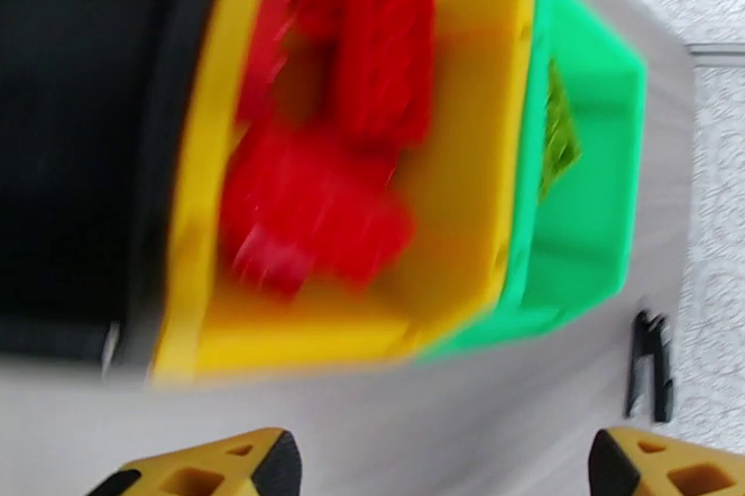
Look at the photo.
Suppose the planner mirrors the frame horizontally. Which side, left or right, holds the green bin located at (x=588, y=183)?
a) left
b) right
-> a
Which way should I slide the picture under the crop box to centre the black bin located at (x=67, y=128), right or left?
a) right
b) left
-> a
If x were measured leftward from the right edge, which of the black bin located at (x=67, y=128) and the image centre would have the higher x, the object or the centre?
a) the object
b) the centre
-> a
